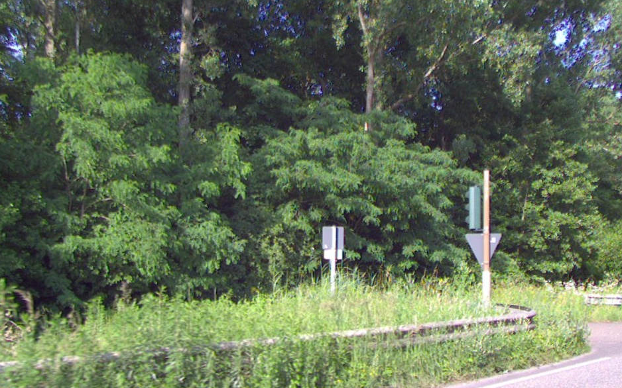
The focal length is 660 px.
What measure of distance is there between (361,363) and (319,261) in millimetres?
18695

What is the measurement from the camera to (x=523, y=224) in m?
38.7

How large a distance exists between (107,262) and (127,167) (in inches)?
110

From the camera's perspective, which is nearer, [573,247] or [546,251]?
[546,251]

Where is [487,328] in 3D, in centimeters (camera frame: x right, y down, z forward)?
(249, 183, 939)

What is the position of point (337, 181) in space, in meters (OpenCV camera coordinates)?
(0.99, -0.45, 25.83)

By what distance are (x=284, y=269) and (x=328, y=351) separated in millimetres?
19314

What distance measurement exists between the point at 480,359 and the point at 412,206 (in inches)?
739

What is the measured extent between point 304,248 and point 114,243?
9952mm

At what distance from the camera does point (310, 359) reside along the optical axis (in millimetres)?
6879

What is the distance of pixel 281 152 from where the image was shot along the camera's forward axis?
77.8 ft

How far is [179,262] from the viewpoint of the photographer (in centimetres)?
2194

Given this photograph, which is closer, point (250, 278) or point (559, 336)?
point (559, 336)

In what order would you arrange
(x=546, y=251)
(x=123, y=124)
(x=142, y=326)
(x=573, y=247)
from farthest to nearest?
(x=573, y=247), (x=546, y=251), (x=123, y=124), (x=142, y=326)

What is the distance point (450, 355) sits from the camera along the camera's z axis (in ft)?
29.2

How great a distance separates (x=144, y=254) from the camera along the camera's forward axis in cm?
1901

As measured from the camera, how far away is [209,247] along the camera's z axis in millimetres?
20545

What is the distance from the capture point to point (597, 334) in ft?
47.9

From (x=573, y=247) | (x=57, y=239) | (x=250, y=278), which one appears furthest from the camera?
(x=573, y=247)

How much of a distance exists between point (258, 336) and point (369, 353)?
1.65 metres

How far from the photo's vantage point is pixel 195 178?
2270 cm

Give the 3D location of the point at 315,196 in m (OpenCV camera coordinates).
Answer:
(0.15, 0.12, 28.29)

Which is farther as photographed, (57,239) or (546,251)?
(546,251)
